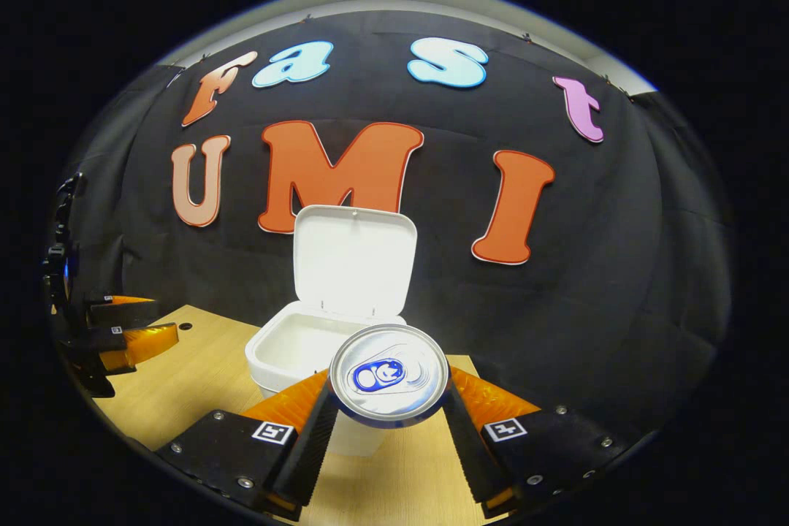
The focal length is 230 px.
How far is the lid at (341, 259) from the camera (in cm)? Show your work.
Actual size ≈ 18.5 cm
Endpoints: (294, 253), (411, 268)
Apparent size = √((411 − 294)² + (268 − 253)²) = 118 px
Depth = focal length × actual size ÷ apparent size = 230 × 18.5 ÷ 118 = 36.1 cm
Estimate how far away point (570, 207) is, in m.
0.396
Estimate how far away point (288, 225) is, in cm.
46.5
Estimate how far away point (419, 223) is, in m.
0.458
